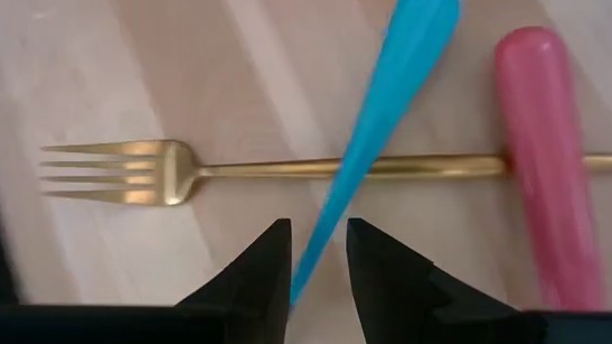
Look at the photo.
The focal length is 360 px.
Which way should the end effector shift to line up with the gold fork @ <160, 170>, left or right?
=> left
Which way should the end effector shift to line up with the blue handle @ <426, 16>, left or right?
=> right
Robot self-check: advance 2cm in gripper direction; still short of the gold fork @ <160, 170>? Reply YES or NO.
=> YES
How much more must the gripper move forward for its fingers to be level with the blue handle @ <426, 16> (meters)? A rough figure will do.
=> 0.02m
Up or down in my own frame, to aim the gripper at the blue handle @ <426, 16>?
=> up
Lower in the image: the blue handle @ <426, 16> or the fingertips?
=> the fingertips
